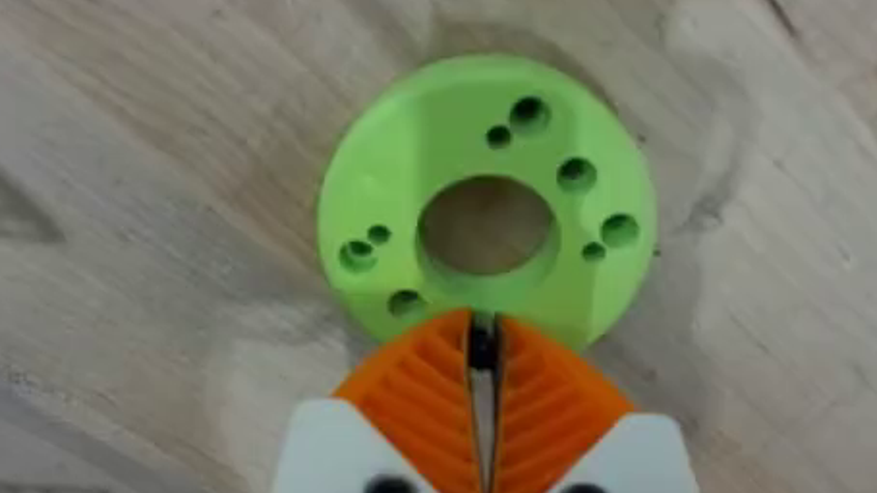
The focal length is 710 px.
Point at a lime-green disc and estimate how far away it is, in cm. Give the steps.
Location: (487, 115)
Endpoints: (321, 193), (653, 206)
Size in the image = √((653 − 321)² + (206 − 193)²) = 332 px
True size ≈ 8.4 cm
Distance from the camera = focal length × true size / size in the image = 710 × 8.4 / 332 = 18.0 cm
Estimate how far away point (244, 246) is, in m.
0.203
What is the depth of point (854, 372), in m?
0.230
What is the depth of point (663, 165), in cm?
19.4
